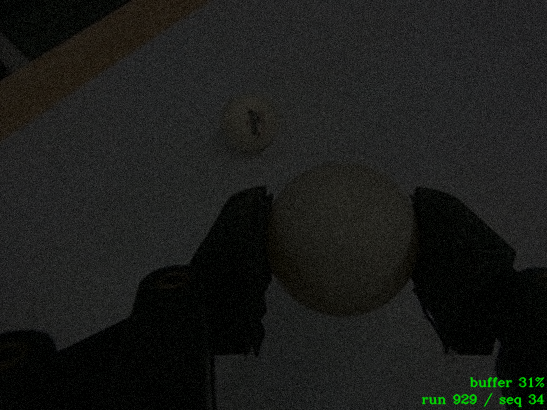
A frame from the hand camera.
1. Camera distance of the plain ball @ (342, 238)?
8.5 centimeters
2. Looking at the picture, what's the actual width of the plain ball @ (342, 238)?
3.8 centimeters
